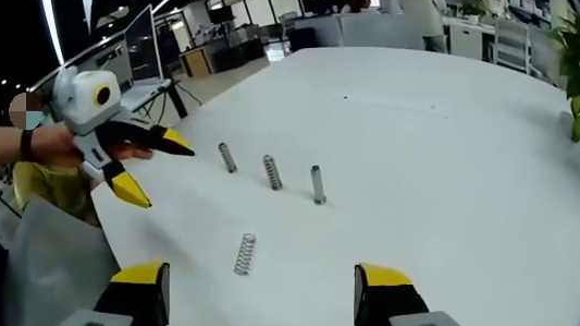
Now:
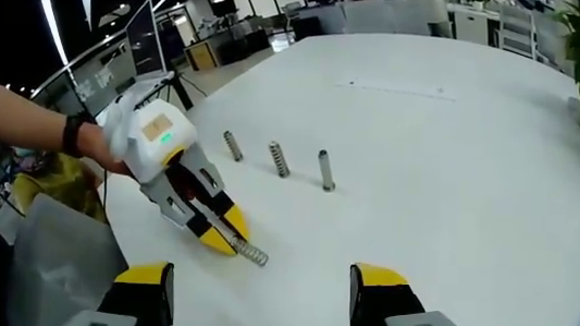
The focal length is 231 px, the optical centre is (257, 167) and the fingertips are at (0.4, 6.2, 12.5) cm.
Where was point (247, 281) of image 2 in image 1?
[240, 289]
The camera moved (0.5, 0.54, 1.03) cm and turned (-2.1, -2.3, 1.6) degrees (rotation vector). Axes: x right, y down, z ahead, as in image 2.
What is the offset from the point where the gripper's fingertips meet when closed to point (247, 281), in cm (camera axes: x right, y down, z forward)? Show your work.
Same point in image 1: (240, 289)
Lens distortion: too large to triangulate
Estimated depth: about 23.1 cm
Right of the camera: about -1.1 cm
Down from the camera: about 12.5 cm
Offset = (right, down, depth) - fingertips = (-1.1, 12.5, 23.1) - (0.4, 6.2, 12.5) = (-1.5, 6.3, 10.6) cm
Would closing now pinch that exact spot? no
